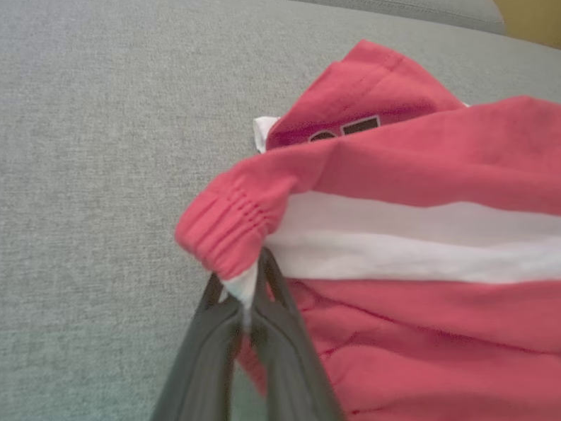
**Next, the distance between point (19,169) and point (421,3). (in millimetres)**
596 mm

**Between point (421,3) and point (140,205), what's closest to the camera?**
Point (140,205)

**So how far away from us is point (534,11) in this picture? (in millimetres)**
641 mm

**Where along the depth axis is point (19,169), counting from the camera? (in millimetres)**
134 mm

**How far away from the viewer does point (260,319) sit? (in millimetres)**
76 mm

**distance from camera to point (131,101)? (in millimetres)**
174 mm

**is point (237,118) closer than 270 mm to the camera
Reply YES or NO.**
YES

